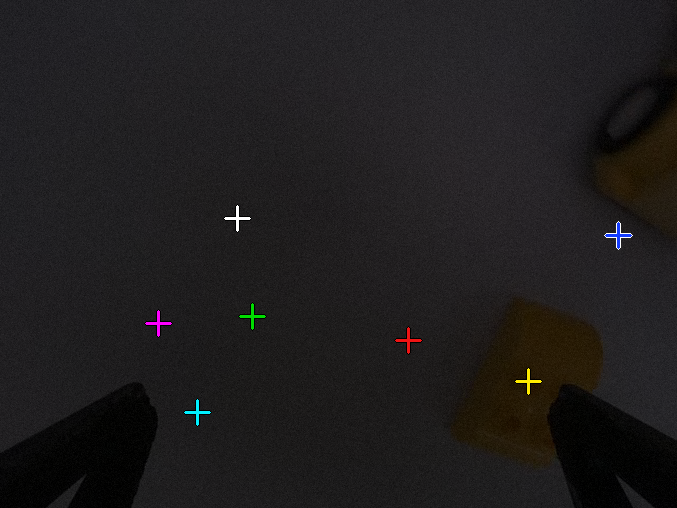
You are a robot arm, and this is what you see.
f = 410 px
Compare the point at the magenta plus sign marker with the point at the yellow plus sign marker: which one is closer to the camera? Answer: the point at the yellow plus sign marker
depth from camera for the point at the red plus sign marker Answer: around 165 mm
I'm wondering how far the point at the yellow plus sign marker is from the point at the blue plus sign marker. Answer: around 65 mm
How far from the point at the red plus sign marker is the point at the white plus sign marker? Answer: around 82 mm
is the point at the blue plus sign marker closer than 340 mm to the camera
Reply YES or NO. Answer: YES
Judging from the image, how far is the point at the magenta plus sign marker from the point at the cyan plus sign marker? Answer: around 42 mm
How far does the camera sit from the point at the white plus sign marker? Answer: around 157 mm
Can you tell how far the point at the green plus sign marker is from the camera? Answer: around 165 mm
